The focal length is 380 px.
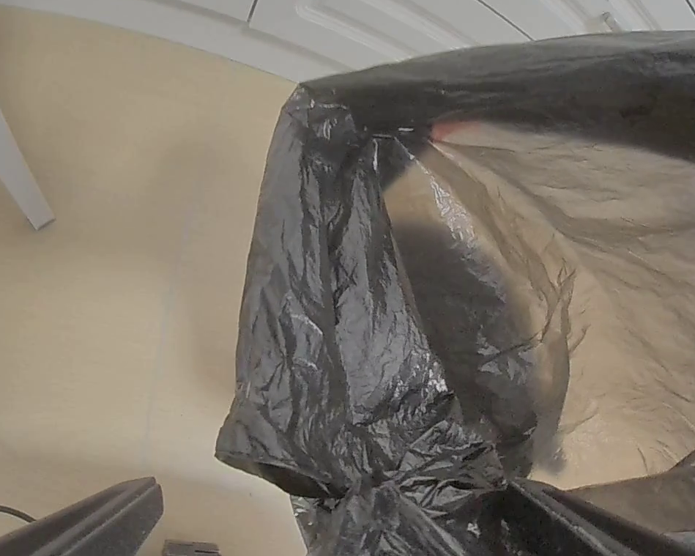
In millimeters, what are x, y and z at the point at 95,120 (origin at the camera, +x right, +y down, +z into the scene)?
(-311, -201, 399)

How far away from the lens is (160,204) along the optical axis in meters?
0.417

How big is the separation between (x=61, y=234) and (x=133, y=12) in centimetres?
32.1

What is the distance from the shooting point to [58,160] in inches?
14.52

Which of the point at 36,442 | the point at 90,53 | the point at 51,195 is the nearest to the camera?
the point at 36,442

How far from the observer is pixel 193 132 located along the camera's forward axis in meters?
0.457

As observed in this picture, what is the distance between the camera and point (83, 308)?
35.1 centimetres

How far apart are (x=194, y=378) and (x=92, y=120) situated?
343 millimetres

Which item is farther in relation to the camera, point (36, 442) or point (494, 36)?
point (494, 36)

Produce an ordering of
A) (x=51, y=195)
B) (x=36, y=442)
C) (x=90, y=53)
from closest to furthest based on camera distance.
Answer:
(x=36, y=442)
(x=51, y=195)
(x=90, y=53)

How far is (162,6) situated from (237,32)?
107mm

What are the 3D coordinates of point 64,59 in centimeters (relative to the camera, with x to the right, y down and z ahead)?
(-37.4, -29.9, 39.1)

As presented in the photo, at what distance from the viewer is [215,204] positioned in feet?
1.476

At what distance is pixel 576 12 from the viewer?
0.356 m

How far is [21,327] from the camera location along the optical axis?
1.030ft

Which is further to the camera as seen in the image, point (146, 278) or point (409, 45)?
point (409, 45)

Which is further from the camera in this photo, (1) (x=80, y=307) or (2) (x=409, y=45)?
(2) (x=409, y=45)

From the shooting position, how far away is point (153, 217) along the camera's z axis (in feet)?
1.344

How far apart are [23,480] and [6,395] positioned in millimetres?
89

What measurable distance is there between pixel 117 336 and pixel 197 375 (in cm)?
9.7

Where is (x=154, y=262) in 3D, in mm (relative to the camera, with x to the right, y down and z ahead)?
(-218, -19, 399)

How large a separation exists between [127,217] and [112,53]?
252 mm

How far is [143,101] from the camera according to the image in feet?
1.422
